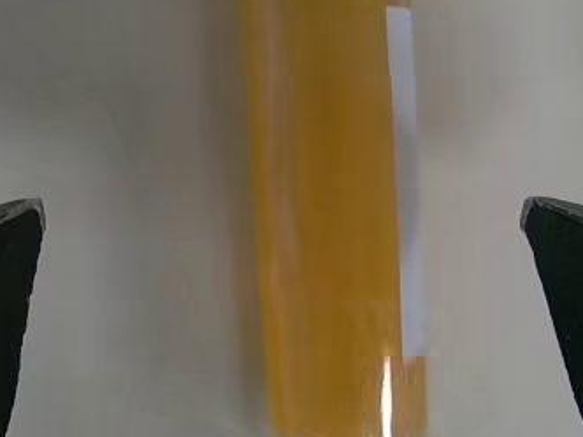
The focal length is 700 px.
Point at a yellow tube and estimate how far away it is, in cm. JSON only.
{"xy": [336, 176], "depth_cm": 11.3}
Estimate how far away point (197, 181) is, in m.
0.133
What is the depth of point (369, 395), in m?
0.115
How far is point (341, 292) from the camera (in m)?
0.115
